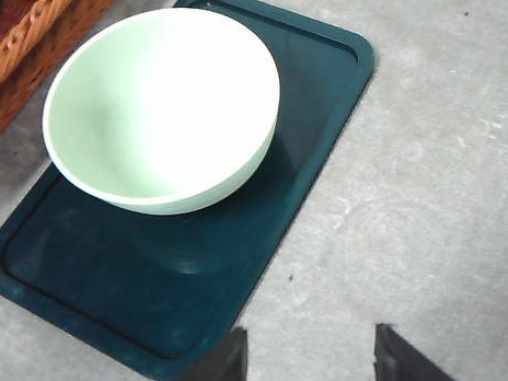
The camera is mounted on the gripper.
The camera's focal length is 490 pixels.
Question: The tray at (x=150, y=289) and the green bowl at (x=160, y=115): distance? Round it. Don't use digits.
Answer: twelve centimetres

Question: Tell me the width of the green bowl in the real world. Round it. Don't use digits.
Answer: thirteen centimetres

